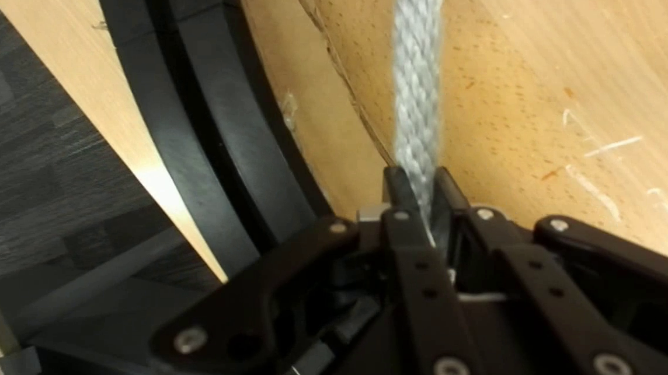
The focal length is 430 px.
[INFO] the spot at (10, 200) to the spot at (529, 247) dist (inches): 72.8
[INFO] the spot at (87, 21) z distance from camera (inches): 12.1
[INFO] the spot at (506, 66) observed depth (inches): 9.1
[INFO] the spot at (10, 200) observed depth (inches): 60.4
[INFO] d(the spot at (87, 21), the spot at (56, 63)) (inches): 1.7
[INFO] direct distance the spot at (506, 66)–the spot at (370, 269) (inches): 6.4
